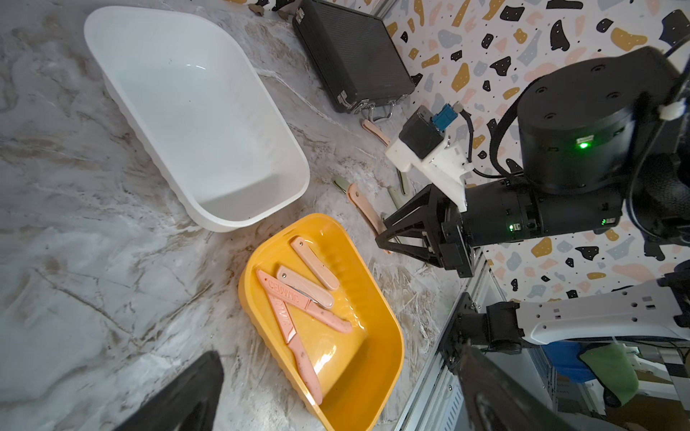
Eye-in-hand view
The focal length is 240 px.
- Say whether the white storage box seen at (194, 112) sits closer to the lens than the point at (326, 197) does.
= Yes
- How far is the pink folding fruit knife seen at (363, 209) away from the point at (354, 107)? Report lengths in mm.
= 211
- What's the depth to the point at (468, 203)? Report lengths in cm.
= 23.7
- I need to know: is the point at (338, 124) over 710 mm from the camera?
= No
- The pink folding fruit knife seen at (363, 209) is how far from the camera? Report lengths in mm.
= 472
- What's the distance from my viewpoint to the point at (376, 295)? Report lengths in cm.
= 35.8
